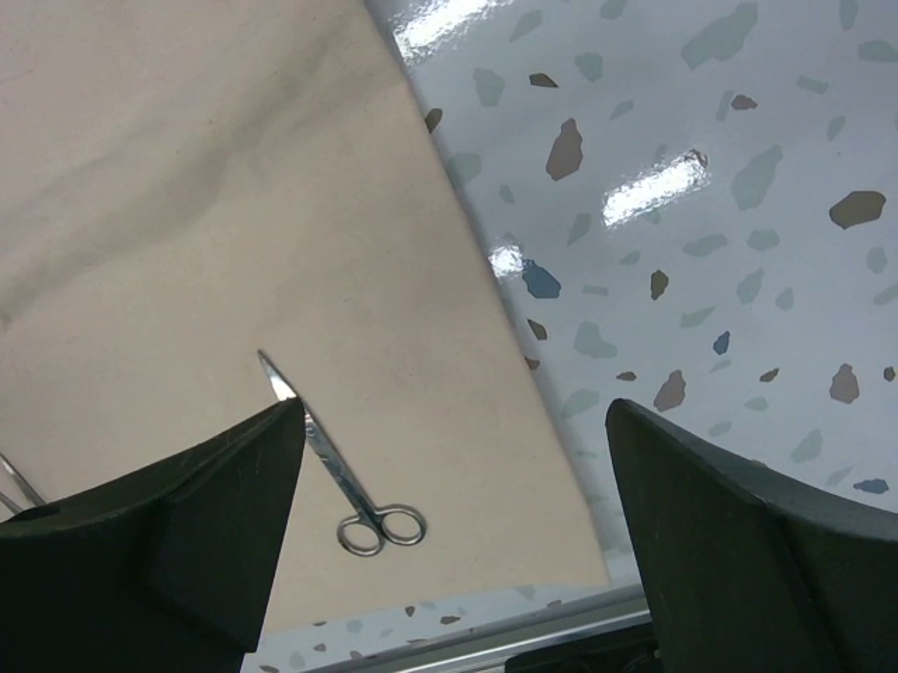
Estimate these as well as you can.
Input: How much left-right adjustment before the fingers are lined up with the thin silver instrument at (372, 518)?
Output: Around 4.7 centimeters to the left.
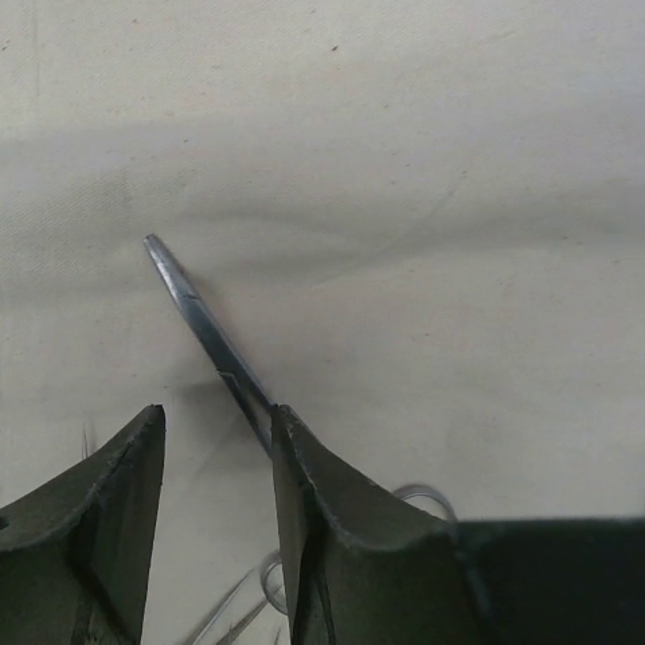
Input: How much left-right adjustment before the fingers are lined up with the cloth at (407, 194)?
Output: Around 5.3 centimeters to the right.
